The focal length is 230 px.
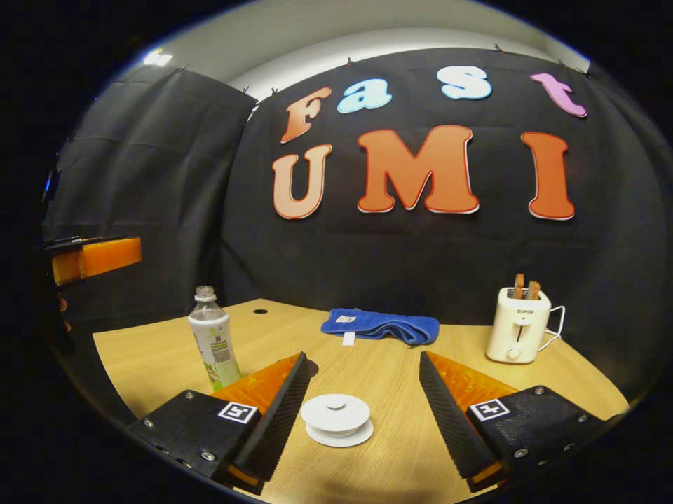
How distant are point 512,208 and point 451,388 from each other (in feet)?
1.870

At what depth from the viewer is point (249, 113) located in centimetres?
117.4

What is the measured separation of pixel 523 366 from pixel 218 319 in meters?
0.552

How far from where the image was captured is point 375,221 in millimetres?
662

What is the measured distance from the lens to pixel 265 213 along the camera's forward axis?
0.930 meters

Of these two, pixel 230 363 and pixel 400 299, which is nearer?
pixel 230 363

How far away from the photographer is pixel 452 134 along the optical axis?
1.663 feet

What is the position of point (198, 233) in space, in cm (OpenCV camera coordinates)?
(-70.7, -11.0, 98.0)

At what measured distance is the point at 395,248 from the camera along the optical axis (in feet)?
2.082

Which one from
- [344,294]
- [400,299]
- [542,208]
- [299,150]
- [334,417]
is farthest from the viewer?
[299,150]

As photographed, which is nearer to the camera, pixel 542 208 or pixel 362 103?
pixel 542 208

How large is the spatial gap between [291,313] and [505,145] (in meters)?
0.929

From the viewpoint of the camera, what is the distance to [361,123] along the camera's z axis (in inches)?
27.10

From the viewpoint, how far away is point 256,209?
967 millimetres

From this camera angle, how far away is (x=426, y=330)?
503mm

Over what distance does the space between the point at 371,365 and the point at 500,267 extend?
430 millimetres

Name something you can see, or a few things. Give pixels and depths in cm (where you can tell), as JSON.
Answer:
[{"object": "white lidded teacup", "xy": [336, 418], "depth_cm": 16.7}, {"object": "folded blue towel", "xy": [381, 325], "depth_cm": 54.8}, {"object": "bottle", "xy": [213, 345], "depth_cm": 24.0}, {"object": "dark round coaster", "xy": [313, 367]}, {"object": "table", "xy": [401, 455]}, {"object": "white toaster", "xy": [519, 325], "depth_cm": 28.7}]

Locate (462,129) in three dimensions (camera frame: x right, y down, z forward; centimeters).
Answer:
(35.7, -41.9, 48.8)
